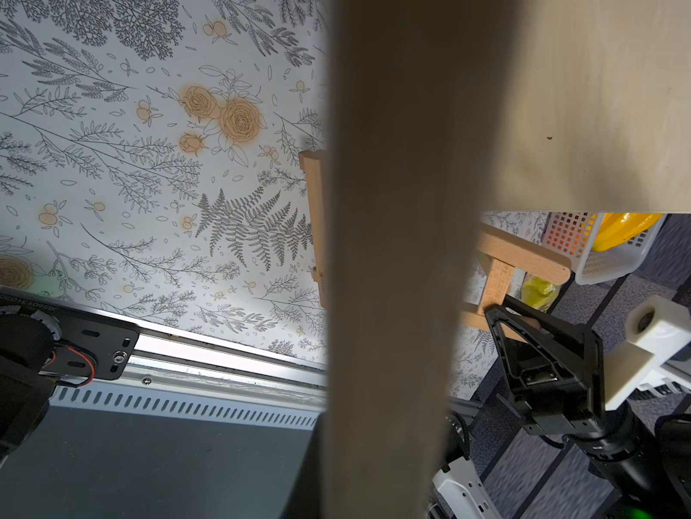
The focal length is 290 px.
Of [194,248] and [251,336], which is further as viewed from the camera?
[251,336]

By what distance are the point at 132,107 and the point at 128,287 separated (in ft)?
0.589

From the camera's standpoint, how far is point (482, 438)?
0.785 metres

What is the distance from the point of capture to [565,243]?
22.87 inches

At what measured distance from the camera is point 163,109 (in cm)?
28.5

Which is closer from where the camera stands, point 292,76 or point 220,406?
point 292,76

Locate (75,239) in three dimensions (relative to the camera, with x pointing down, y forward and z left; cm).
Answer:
(-1.9, 29.2, 27.4)

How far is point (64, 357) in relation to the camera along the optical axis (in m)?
0.313

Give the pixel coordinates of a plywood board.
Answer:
[394,269]

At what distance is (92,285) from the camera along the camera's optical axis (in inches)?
12.30

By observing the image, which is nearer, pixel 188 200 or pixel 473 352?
pixel 188 200

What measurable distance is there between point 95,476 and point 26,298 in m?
0.259

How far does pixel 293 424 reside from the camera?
0.520 m

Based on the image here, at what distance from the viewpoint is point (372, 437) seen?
122mm

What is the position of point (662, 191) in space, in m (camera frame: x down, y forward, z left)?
(-0.066, 0.304, -0.328)

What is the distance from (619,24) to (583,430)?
320 mm

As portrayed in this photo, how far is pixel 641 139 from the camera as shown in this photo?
0.288 meters

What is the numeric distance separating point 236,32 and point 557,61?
316mm
